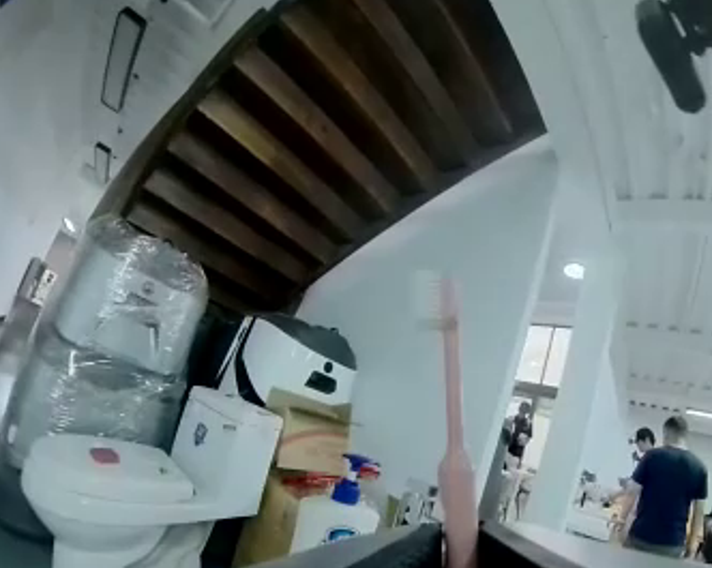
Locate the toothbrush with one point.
x=453, y=521
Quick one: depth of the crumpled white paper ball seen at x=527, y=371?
not in this picture
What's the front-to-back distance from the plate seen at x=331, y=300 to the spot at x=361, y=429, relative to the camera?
no plate in view
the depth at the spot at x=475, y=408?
1.16 m
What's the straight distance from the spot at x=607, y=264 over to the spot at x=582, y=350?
0.72 m
